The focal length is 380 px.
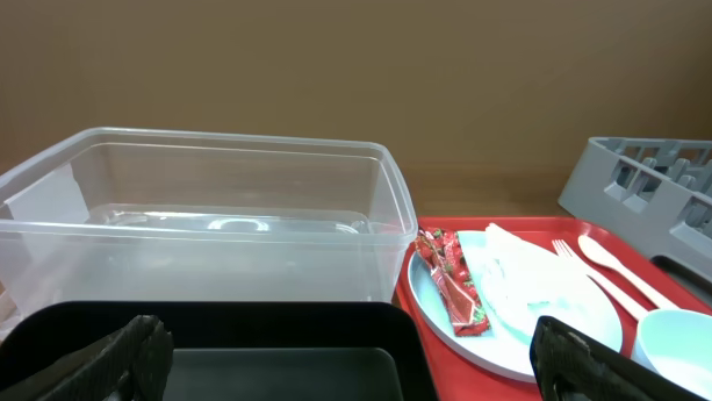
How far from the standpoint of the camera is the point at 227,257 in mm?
264

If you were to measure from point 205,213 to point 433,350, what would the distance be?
11.56 inches

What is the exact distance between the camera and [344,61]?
550 millimetres

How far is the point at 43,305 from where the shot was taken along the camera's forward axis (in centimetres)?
28.0

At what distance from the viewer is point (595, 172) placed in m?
0.52

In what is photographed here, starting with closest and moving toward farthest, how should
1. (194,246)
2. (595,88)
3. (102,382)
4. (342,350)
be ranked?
(102,382) → (194,246) → (342,350) → (595,88)

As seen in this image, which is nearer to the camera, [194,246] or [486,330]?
[194,246]

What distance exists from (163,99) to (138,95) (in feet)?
0.11

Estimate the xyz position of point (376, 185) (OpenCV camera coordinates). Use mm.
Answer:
(23, -16, 413)

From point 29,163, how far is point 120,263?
0.423ft

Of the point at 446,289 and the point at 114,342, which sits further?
the point at 446,289

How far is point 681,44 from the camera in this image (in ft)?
1.96

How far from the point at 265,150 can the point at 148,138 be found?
0.12 m

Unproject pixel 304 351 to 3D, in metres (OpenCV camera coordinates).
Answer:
(-0.040, 0.118, 0.292)

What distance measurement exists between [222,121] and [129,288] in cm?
35.3

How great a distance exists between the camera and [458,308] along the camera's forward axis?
0.33 meters

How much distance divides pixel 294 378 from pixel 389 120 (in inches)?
16.97

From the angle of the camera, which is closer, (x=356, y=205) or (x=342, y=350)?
(x=342, y=350)

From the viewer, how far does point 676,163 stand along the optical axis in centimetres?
54.6

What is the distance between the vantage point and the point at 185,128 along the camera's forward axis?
0.57 m

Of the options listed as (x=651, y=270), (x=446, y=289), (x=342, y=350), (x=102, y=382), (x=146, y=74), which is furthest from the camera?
(x=146, y=74)

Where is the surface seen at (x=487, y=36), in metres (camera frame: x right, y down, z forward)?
(0.194, -0.242, 0.558)

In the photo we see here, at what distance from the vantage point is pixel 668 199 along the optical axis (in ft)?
1.36
